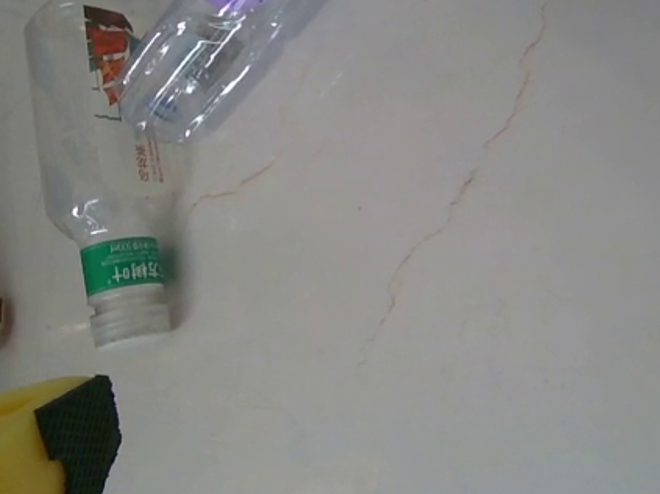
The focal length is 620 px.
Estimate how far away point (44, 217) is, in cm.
48.3
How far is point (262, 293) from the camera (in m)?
0.314
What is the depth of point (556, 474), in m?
0.212
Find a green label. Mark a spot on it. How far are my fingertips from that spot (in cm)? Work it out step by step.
Where the fingertips would meet: pixel (416, 410), depth ≈ 9.4 cm
Green label: pixel (120, 262), depth ≈ 33.2 cm
Forward = object depth - fingertip depth = 33.2 - 9.4 = 23.8 cm
Right of the fingertips ≈ -15.7 cm
Down from the fingertips ≈ 0.5 cm
Total distance = √(forward² + right² + down²) = √(23.8² + (-15.7)² + 0.5²) = 28.5 cm
